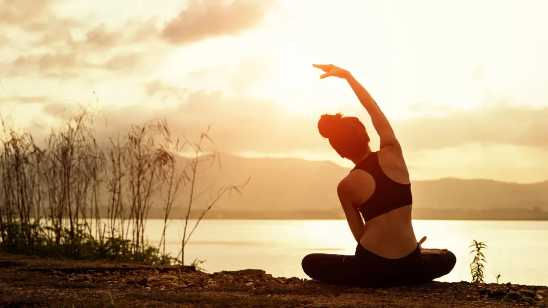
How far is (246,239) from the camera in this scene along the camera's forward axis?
35.8 m

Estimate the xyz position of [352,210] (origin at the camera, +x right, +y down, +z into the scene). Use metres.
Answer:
(0.48, 0.35, 3.29)

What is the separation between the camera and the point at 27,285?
401cm

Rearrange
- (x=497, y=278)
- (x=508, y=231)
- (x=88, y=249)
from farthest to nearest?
(x=508, y=231) → (x=88, y=249) → (x=497, y=278)

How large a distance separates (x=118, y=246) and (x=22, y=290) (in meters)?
2.53

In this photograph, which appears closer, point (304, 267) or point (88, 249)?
point (304, 267)

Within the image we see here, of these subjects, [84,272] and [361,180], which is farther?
[84,272]

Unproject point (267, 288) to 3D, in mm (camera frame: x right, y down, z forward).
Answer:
(-41, 903, 3609)

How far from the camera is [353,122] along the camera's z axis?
323cm

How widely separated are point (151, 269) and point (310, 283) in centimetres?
177

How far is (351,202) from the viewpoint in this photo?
3.27 meters

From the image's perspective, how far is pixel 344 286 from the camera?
352 cm

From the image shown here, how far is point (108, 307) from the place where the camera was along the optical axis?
296 centimetres

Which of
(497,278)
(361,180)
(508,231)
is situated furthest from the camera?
(508,231)

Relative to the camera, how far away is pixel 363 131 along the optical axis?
10.7 feet

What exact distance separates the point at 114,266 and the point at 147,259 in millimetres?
1197

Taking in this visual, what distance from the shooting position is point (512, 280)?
10281mm

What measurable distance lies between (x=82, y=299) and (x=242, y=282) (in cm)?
121

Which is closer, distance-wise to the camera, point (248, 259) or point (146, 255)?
point (146, 255)

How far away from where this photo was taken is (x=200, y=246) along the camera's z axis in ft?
83.7

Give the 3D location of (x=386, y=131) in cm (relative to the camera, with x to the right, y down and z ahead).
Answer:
(69, -14, 333)

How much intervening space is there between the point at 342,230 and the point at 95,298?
6316cm

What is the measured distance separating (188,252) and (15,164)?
13306 mm
